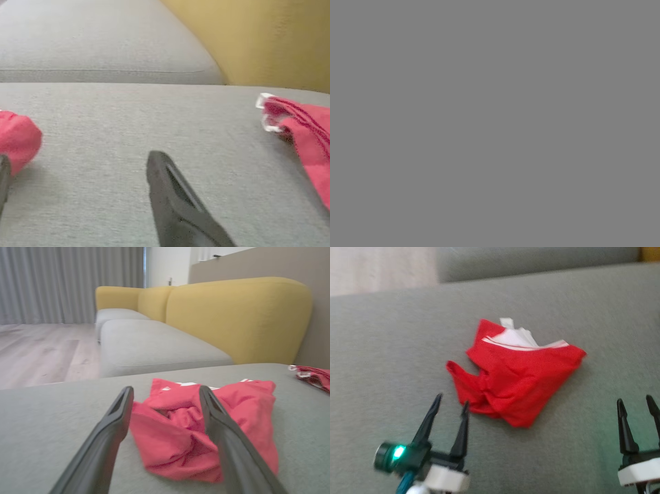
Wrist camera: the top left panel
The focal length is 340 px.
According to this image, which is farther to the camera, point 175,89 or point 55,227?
point 175,89

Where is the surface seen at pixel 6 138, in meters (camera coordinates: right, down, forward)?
(-0.103, 0.010, 0.208)

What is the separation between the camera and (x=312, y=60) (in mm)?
620

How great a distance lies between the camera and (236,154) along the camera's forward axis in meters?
0.317

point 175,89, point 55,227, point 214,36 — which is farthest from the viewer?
point 214,36

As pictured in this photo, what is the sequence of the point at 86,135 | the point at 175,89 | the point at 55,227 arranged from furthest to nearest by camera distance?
the point at 175,89 → the point at 86,135 → the point at 55,227

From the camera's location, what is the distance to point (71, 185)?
0.242 metres

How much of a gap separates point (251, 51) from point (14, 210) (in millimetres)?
541

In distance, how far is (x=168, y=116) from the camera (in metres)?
0.366

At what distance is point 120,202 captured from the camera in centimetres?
23.7

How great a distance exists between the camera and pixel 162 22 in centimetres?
83.8

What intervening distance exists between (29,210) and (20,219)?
0.033ft

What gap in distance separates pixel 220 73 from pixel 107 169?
0.476 meters

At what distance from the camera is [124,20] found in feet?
2.595

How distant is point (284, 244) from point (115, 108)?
203mm

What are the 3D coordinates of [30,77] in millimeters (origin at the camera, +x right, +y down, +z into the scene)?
(-236, -85, 575)

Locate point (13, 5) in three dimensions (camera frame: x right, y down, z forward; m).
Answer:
(-0.416, -0.335, 0.894)

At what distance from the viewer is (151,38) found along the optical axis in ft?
2.337

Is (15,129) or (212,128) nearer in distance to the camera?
(15,129)

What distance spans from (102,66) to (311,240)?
44.8 cm

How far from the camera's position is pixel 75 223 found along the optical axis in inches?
8.39

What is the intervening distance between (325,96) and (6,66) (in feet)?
1.619

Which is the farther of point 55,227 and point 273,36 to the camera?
point 273,36
